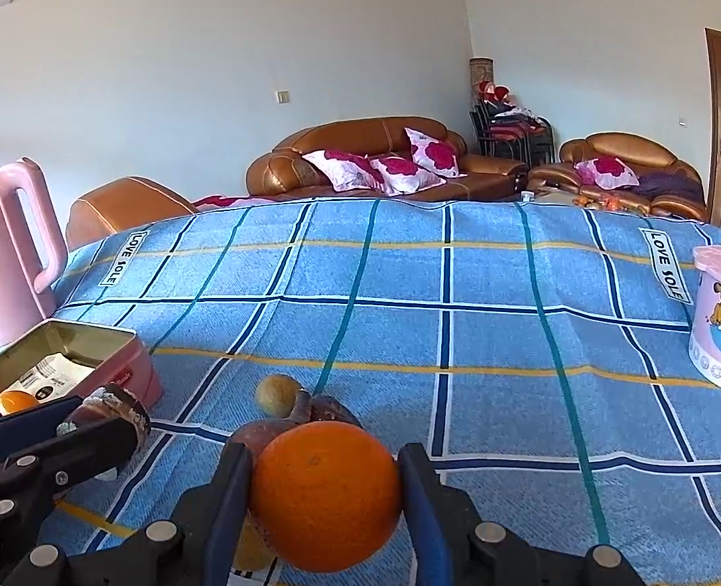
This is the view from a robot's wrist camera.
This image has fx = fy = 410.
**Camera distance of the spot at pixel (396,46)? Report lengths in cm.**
315.9

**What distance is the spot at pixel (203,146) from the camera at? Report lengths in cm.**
231.7

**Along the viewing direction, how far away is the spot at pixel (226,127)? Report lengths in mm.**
2388

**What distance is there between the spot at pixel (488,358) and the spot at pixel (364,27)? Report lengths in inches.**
136.3

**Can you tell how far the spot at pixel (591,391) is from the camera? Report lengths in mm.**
218

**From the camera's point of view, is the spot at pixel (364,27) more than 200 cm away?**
yes

